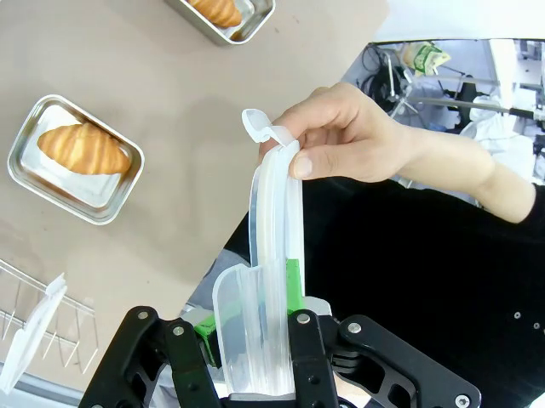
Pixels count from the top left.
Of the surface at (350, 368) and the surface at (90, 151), the surface at (90, 151) is lower.
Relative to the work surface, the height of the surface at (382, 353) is 18 inches.
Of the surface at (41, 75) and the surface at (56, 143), the surface at (41, 75) is lower.
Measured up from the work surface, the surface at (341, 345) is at 17 inches.
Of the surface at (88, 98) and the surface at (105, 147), the surface at (105, 147) is higher.
